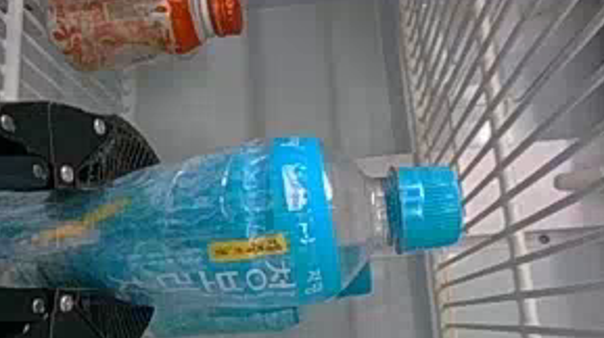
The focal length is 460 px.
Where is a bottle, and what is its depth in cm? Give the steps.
Location: (120, 26)
Edges: (51, 29), (241, 29)
Size in pixels = 241 − 51 = 190 px
Actual size ≈ 12.8 cm
Depth = focal length × actual size ÷ size in pixels = 460 × 12.8 ÷ 190 = 31.0 cm
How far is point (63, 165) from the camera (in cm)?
13.7
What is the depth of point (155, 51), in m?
0.317
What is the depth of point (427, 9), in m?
0.371
